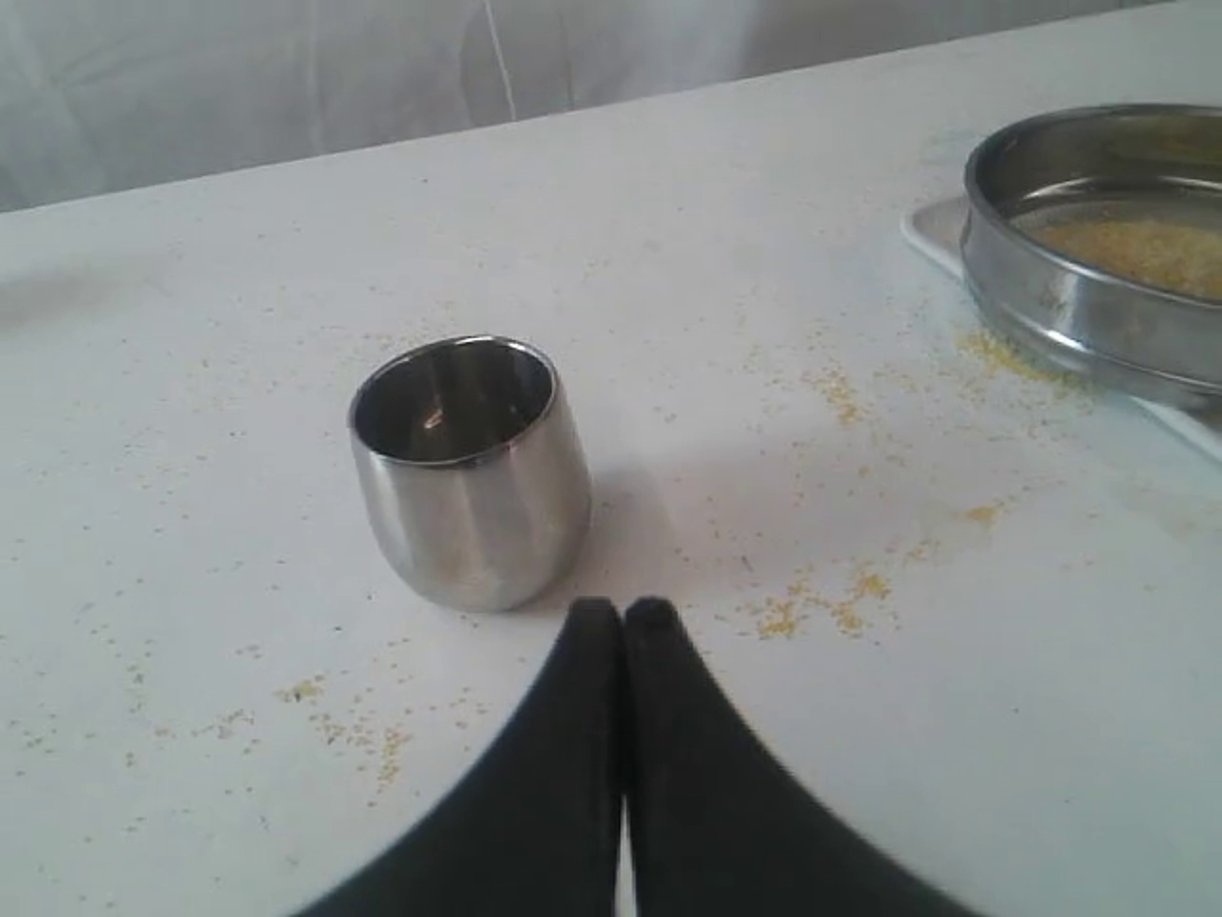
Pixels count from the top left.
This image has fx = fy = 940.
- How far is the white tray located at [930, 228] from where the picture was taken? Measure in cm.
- The white tray located at [930, 228] sits about 49.5 cm away.
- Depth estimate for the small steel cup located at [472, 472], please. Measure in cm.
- Around 27.1 cm.
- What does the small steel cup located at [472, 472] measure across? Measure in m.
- The small steel cup located at [472, 472]: about 0.068 m.
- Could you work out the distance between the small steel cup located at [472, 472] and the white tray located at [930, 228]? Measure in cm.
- ~32.7 cm
